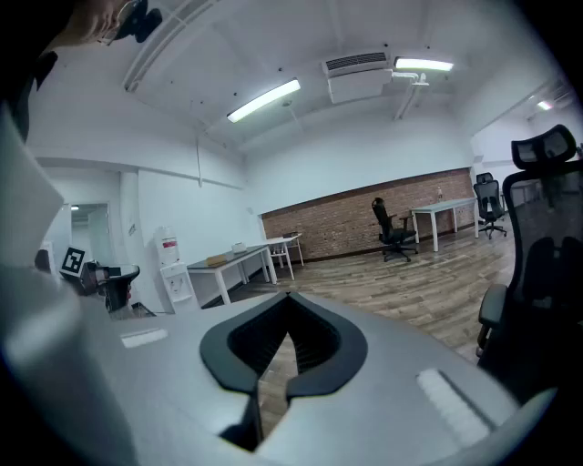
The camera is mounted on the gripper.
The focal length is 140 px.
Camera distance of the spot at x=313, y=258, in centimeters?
~307.8 centimeters

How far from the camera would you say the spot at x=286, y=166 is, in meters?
~2.906 meters

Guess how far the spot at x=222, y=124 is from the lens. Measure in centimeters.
~210.1 centimeters

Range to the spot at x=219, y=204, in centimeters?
~242.7 centimeters

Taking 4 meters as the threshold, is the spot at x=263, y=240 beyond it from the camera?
no

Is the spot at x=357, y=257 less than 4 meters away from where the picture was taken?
yes

